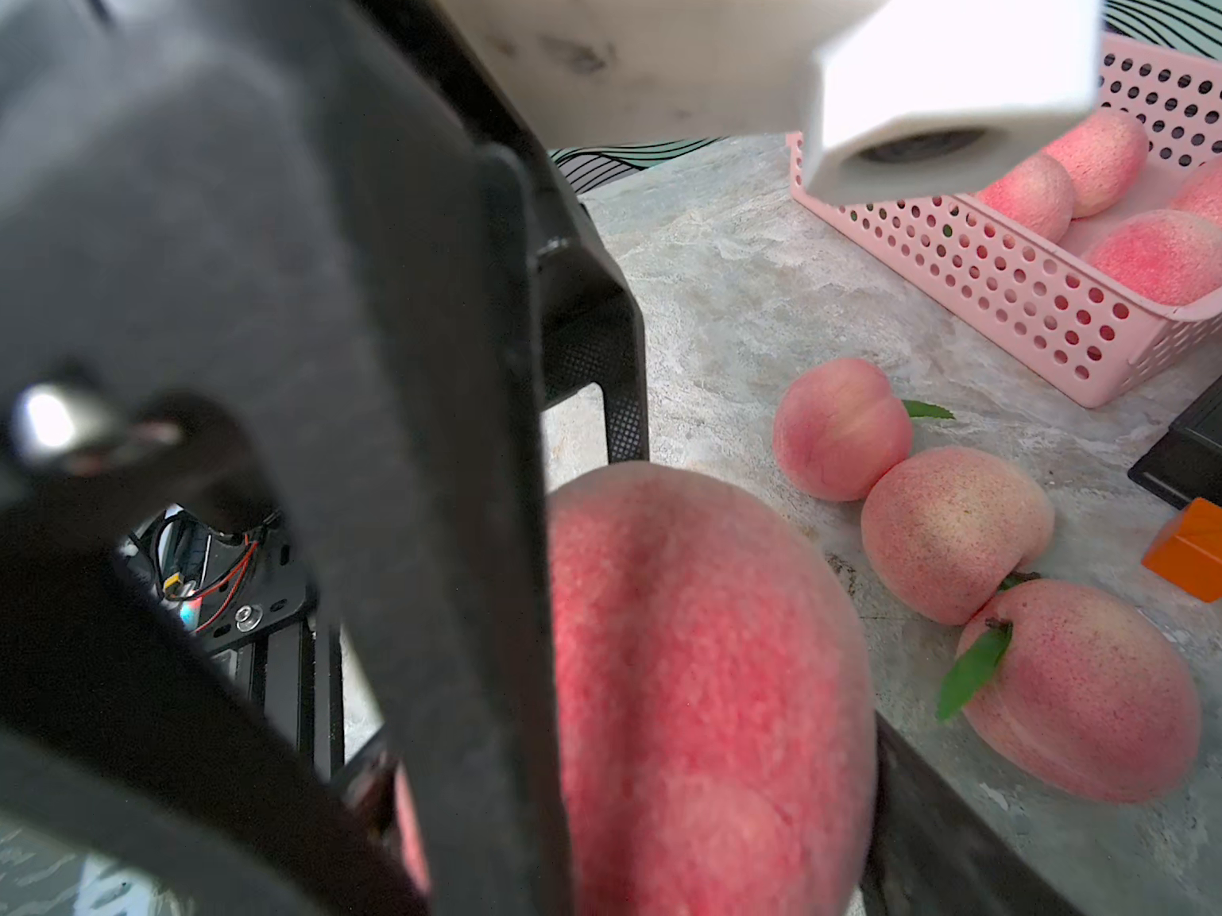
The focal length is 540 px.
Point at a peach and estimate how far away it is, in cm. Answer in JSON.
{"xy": [1088, 709], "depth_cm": 18.8}
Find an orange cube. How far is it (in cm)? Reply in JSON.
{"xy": [1209, 546], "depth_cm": 24.9}
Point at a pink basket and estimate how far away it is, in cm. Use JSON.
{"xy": [1093, 334], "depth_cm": 30.7}
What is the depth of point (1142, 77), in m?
0.430
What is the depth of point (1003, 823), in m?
0.223
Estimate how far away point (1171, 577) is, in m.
0.267
